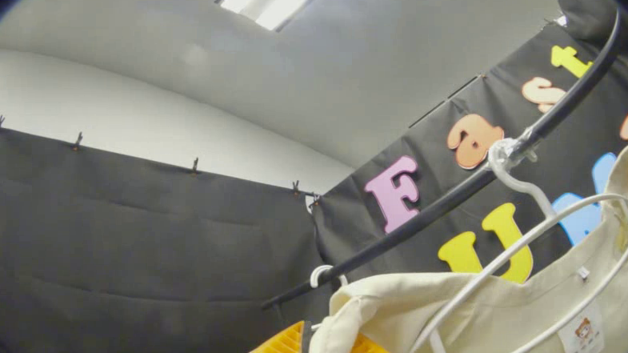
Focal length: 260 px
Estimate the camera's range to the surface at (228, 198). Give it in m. The depth is 1.210 m.
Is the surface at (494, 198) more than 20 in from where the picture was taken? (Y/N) Y
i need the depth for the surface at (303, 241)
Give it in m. Roughly 1.287 m.
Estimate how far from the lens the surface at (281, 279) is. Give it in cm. The surface at (281, 279) sits about 100.0 cm away.
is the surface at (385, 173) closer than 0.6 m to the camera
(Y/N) N
